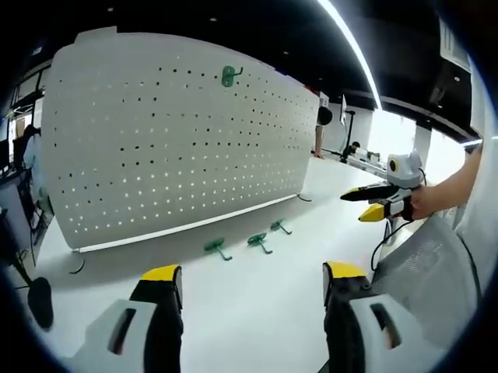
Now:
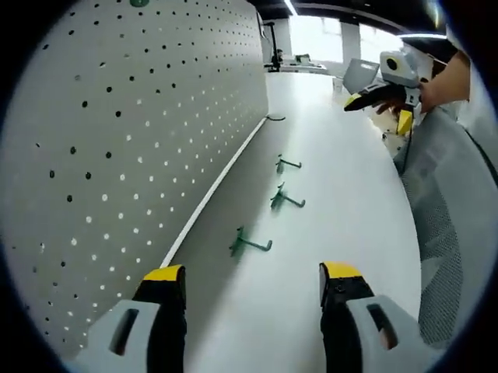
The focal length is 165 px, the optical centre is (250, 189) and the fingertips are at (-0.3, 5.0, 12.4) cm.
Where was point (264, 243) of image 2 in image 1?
[226, 256]
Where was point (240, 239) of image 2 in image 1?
[216, 246]
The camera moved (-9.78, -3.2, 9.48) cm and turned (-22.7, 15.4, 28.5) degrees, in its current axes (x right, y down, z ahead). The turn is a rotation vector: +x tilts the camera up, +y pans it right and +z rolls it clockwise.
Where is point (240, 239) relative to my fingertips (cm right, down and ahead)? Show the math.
Match in image 1: (216, 246)
Lens distortion: small
Corrected for the turn = (216, 246) rotated by (22.7, -15.4, -28.5) degrees = (188, 202)
Parallax in x = 188 − 240 = -52 px
Pixels from centre = 188 − 250 = -62 px
Depth = (focal length × move right − pixels from centre × move ahead) / parallax = (165 × (-9.78) − (-62) × 9.48) / (-52) = (-1613.7 − (-587.76)) / (-52) = -1025.94 / (-52) = 19.7 cm
Right of the camera = (x − centre x) × depth / focal length = (240 − 250) × 19.7 / 165 = -1.2 cm
Down from the camera = (y − centre y) × depth / focal length = (239 − 189) × 19.7 / 165 = 6.0 cm
Offset = (right, down, depth) − fingertips = (-1.2, 6.0, 19.7) − (-0.3, 5.0, 12.4) = (-0.9, 1.0, 7.3) cm
If I closed now, would that point be between the fingertips? no
